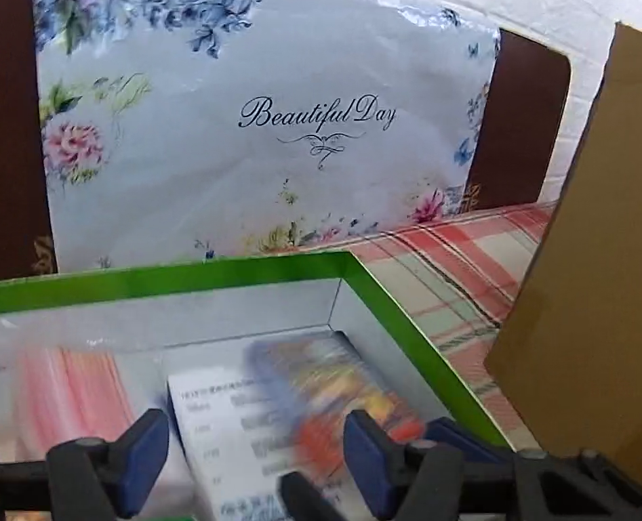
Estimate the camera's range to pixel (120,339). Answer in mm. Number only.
285
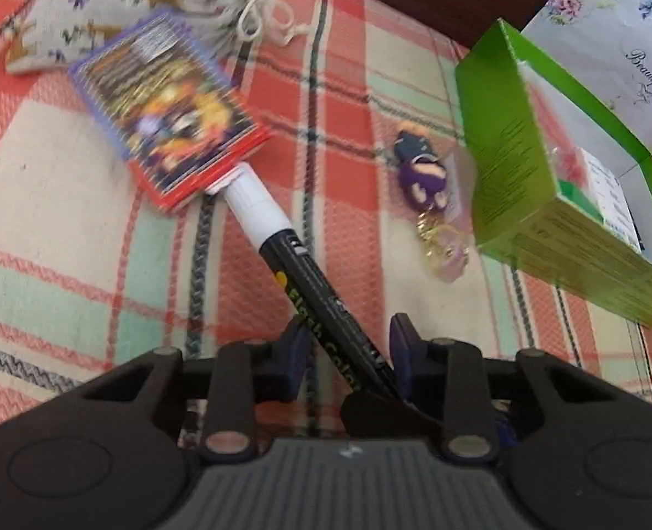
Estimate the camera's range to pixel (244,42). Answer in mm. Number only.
226
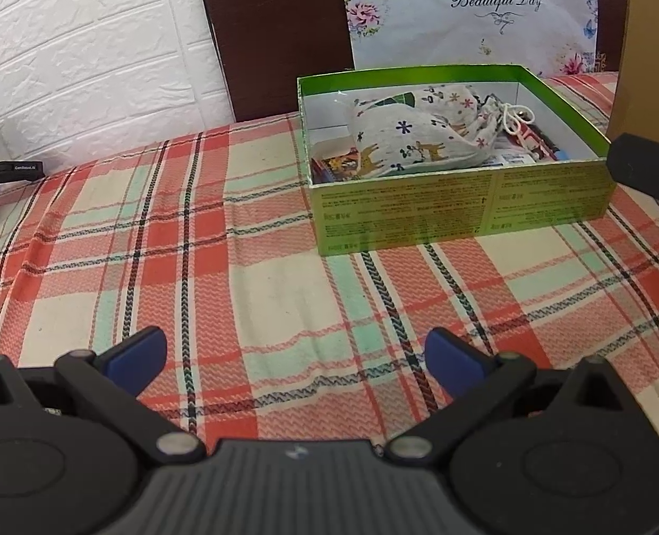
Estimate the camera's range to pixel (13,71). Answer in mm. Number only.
350
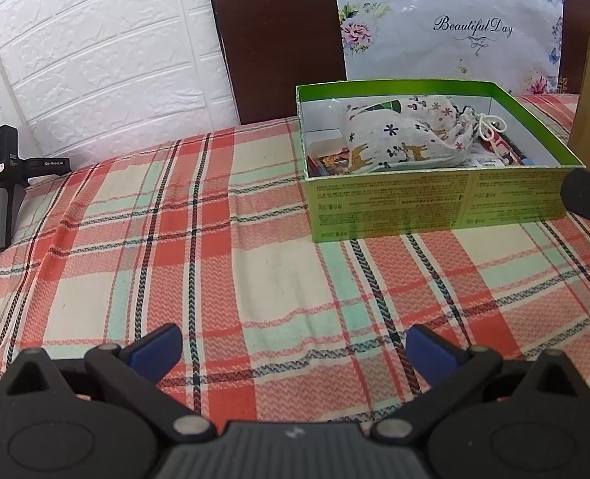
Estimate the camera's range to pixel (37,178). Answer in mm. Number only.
469
